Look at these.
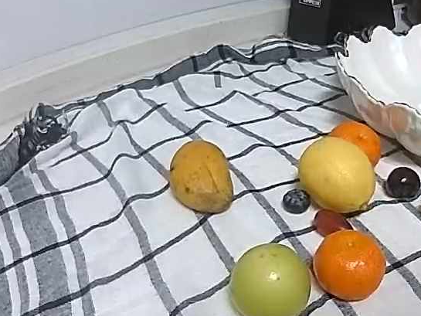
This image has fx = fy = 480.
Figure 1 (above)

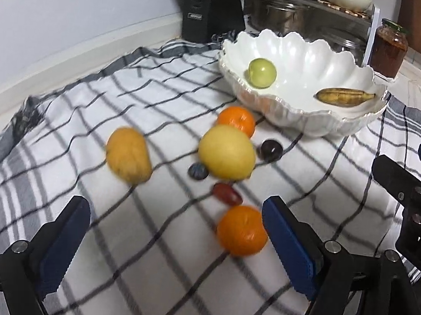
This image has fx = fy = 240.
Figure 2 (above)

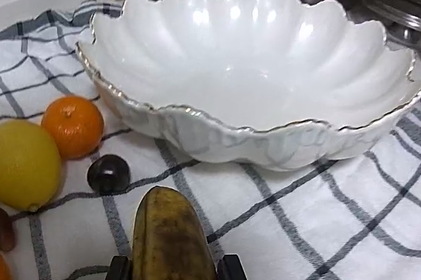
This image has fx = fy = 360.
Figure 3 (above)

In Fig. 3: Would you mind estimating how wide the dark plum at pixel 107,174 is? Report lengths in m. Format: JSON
{"result_m": 0.029}
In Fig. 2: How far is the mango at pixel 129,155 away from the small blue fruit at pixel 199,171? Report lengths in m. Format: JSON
{"result_m": 0.076}
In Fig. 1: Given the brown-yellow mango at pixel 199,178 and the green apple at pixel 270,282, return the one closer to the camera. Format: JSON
{"result": "green apple"}
